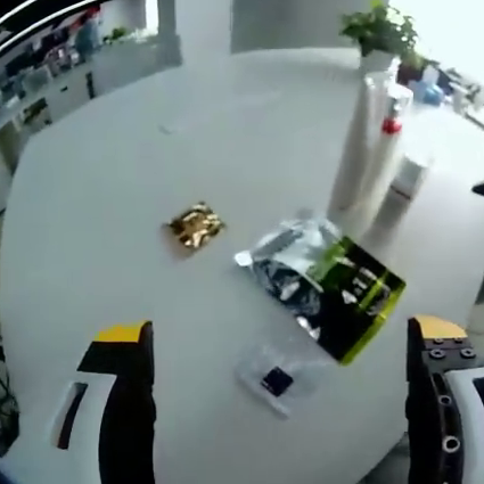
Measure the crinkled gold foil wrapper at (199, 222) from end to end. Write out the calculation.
Actual span ≈ 5.7 cm
Edge pixels: (177, 241), (213, 212)
Span in pixels = √((213 − 177)² + (241 − 212)²) = 46 px
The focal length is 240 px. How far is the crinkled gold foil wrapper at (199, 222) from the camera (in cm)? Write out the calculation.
Distance from the camera = focal length × actual span ÷ span in pixels = 240 × 5.7 ÷ 46 = 29.7 cm
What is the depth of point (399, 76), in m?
0.83
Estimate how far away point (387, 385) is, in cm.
16.9
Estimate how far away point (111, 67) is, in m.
0.73
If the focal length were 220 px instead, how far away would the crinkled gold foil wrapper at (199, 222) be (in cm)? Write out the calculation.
Distance from the camera = focal length × actual span ÷ span in pixels = 220 × 5.7 ÷ 46 = 27.3 cm
